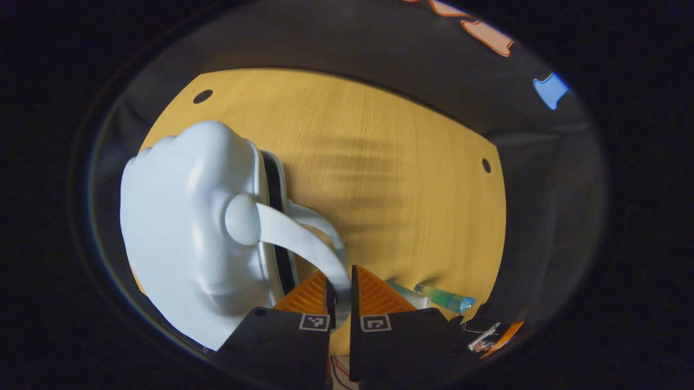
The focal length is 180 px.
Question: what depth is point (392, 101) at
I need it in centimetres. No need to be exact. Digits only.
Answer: 35

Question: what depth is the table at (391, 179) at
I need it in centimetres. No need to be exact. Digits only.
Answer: 31

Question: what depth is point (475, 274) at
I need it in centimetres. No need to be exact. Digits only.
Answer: 35

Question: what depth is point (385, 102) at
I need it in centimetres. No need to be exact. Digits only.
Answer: 34

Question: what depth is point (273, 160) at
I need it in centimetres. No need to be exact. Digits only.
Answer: 18

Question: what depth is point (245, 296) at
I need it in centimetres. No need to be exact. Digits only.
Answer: 8

